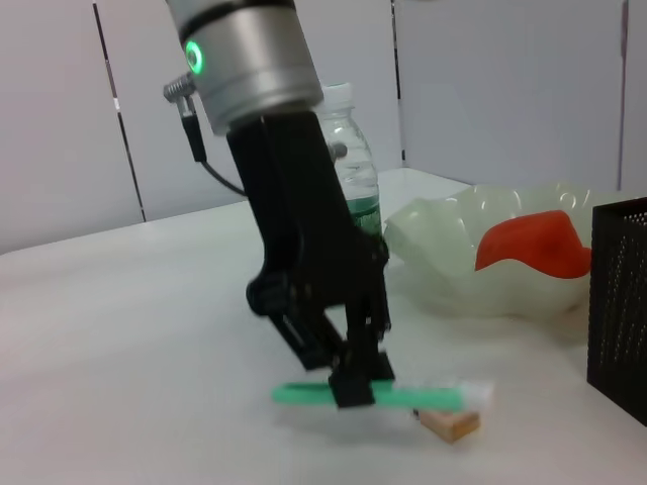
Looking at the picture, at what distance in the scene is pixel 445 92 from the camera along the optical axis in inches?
32.77

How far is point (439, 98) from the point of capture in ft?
2.782

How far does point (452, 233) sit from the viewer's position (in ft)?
1.885

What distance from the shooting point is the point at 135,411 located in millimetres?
399

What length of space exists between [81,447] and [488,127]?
591 millimetres

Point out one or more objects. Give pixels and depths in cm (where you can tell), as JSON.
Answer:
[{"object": "small tan eraser", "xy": [450, 425], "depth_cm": 33.1}, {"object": "clear fruit plate", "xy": [445, 254]}, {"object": "knife", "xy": [404, 397], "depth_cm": 29.3}, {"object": "orange", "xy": [531, 248], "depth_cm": 45.2}]

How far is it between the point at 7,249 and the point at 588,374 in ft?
2.375

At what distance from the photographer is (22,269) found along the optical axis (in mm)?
705

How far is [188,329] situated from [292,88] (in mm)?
286

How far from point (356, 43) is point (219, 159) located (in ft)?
0.852

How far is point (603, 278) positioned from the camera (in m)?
0.337

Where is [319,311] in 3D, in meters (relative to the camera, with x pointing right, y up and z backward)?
(-0.005, -0.032, -0.285)

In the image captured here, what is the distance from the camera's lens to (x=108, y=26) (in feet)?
2.558

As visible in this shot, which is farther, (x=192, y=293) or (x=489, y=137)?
(x=489, y=137)

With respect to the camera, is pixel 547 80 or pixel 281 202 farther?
pixel 547 80

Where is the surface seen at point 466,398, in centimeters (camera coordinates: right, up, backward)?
(6.3, -7.1, -28.2)

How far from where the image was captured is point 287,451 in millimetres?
343

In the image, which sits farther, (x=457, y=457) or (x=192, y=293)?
(x=192, y=293)
